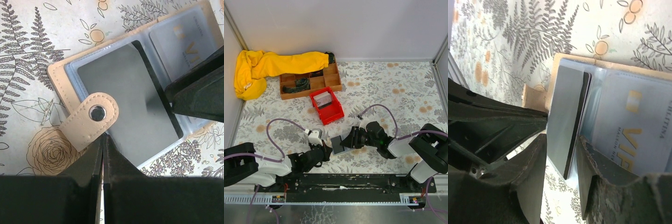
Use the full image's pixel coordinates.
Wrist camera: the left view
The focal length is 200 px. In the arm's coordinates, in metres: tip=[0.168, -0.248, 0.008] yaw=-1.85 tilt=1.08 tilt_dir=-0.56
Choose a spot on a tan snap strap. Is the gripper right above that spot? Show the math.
Tan snap strap: pixel (90, 120)
Where the gripper would land: (99, 139)
Offset right in the picture ≈ -0.020 m
Offset up in the picture ≈ 0.011 m
Picture right, in the arm's axes = (cos(yaw), sin(yaw)) = (cos(-1.85), sin(-1.85)) = (-0.276, -0.961)
Picture up, in the arm's axes = (-sin(yaw), cos(yaw)) = (0.961, -0.276)
Move = offset right · picture right + offset up · picture up = -0.020 · (-0.276, -0.961) + 0.011 · (0.961, -0.276) = (0.016, 0.016) m
New position = tip + move = (0.168, -0.248) + (0.016, 0.016) = (0.184, -0.232) m
Distance to move = √(0.016² + 0.016²) = 0.023 m
Lined up (within 0.02 m)? 0.023 ≥ 0.02, so no
